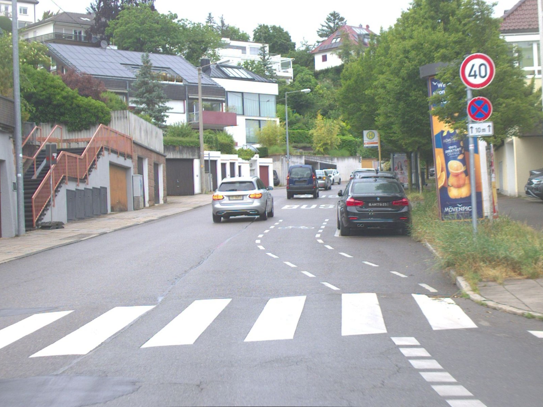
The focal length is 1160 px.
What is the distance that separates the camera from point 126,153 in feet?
158

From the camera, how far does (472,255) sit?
17898 mm

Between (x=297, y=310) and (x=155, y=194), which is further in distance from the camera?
(x=155, y=194)

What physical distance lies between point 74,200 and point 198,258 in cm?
1707

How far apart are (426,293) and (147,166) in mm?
36618

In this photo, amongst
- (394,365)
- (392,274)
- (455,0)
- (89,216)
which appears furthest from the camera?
(89,216)

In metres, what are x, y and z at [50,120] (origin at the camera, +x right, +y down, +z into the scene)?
(-9.92, -3.72, 52.14)

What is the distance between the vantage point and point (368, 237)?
2881 centimetres

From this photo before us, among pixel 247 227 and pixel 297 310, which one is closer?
pixel 297 310

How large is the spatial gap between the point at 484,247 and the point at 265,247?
840cm

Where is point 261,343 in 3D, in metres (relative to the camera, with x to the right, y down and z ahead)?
(-0.11, 1.44, 12.00)

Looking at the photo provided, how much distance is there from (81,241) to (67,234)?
277cm

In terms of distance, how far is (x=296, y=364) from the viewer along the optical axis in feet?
35.4

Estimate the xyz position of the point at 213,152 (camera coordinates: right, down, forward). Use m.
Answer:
(-3.68, -3.27, 74.10)

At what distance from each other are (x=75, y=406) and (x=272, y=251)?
52.5 ft

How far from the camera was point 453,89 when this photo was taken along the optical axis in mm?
26465

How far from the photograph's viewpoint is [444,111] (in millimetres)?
26772

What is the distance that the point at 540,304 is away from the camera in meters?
14.8

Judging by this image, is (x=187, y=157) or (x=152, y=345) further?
(x=187, y=157)

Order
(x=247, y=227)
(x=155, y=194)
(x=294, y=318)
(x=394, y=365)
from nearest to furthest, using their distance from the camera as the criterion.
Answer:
(x=394, y=365)
(x=294, y=318)
(x=247, y=227)
(x=155, y=194)

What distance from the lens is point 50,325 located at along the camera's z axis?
13943 mm

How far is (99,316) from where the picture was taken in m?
14.6

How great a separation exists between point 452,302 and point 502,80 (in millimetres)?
4969
